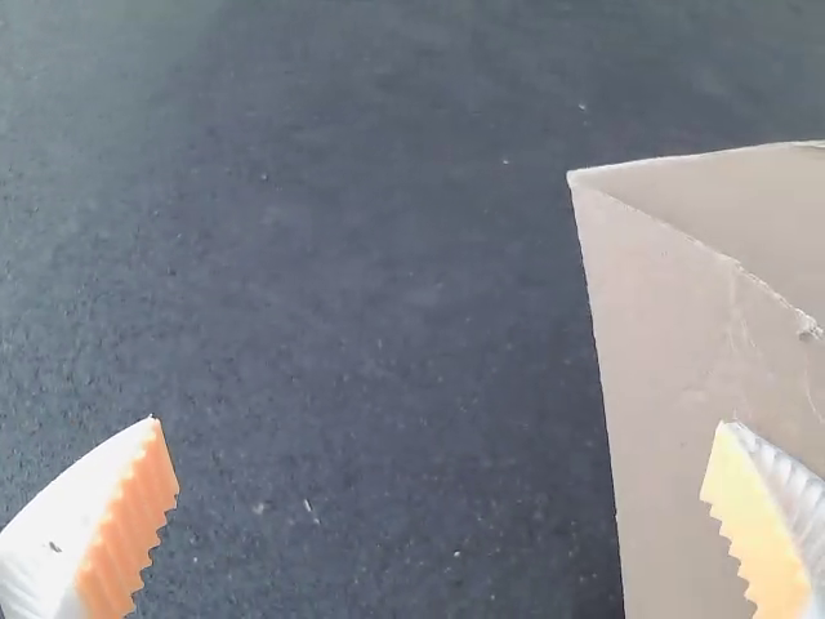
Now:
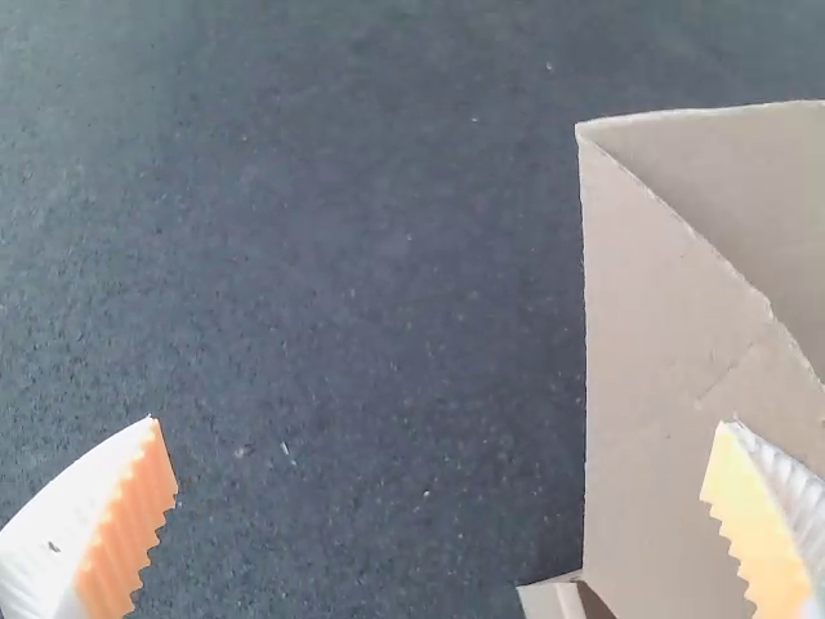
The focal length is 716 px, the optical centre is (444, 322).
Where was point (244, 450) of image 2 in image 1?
[264, 506]
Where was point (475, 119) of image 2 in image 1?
[505, 161]
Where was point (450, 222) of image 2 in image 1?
[482, 270]
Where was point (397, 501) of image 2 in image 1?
[427, 561]
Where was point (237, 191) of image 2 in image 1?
[257, 233]
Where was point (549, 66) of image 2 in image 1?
[582, 106]
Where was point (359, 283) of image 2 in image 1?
[386, 333]
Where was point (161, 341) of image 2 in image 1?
[177, 389]
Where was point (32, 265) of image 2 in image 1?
[40, 302]
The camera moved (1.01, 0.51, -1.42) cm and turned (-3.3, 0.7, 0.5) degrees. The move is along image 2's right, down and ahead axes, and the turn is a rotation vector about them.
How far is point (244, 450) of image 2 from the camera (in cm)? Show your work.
In image 1: (264, 506)
Lens distortion: too large to triangulate
Estimated depth ≈ 28.9 cm
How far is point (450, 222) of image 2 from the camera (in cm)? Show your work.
In image 1: (482, 270)
Lens distortion: small
With the camera's turn undone = (482, 270) rotated by (3.3, -0.7, -0.5) degrees = (473, 228)
Disparity in x = 473 − 450 = 23 px
Pixels from centre = 473 − 444 = 29 px
Depth = (focal length × move right − pixels from centre × move ahead) ÷ disparity = (716 × 1.01 − 29 × (-1.42)) ÷ 23 = (723.16 − (-41.18)) ÷ 23 = 764.34 ÷ 23 = 33.2 cm
